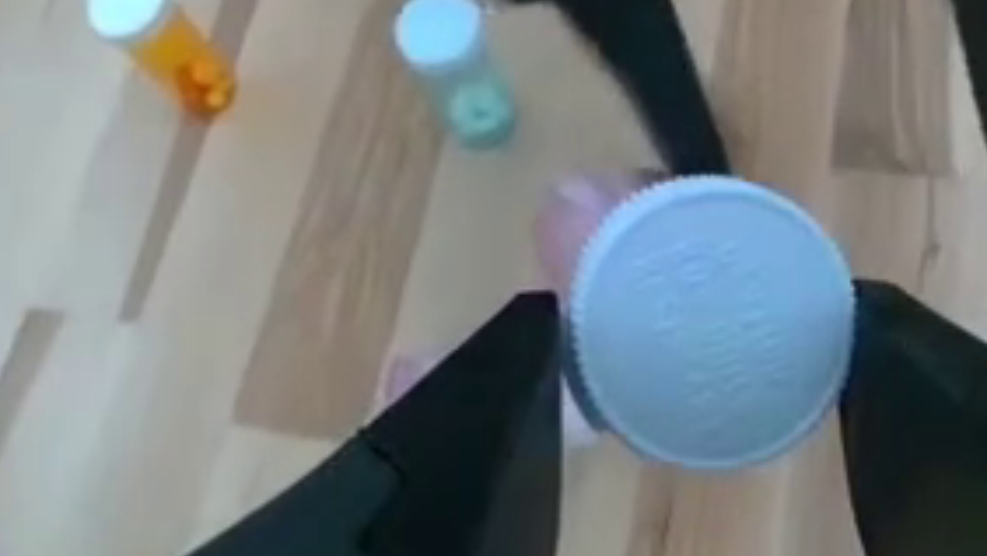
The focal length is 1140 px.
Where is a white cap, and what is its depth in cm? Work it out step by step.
Pixel: (715, 298)
Opposite edges: (710, 180), (710, 470)
Apparent size = 470 − 180 = 290 px
Actual size ≈ 2.5 cm
Distance = focal length × actual size ÷ apparent size = 1140 × 2.5 ÷ 290 = 9.8 cm
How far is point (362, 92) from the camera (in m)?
0.412
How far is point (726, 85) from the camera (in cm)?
39.0
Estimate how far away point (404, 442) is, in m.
0.073
